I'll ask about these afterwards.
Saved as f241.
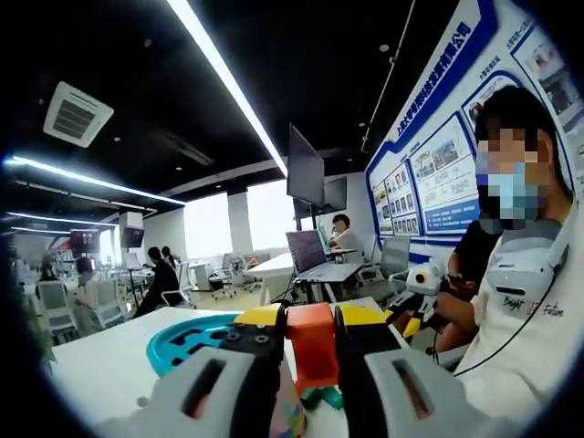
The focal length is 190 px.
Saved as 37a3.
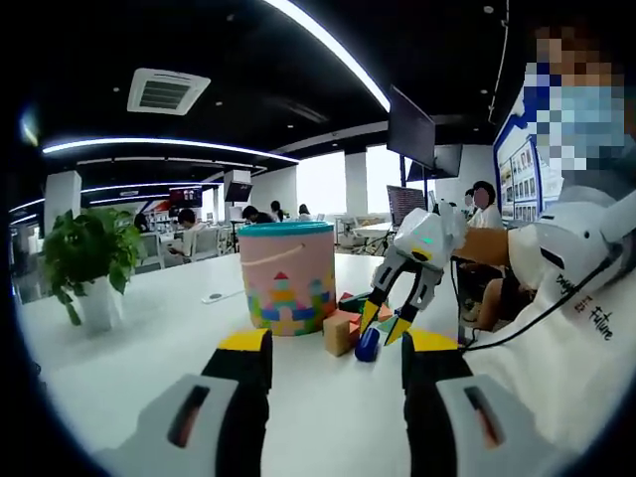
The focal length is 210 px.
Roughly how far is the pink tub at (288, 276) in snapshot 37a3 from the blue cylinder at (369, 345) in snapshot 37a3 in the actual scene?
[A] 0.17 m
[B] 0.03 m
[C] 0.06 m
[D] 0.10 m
A

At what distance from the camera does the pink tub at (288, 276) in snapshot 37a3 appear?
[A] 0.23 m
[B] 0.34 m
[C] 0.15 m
B

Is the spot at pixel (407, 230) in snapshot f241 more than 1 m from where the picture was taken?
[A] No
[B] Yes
B

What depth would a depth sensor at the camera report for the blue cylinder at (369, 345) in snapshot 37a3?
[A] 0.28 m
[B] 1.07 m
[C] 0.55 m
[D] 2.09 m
A

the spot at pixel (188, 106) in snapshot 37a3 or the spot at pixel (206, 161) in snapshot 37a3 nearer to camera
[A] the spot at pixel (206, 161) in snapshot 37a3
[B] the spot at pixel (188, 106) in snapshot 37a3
B

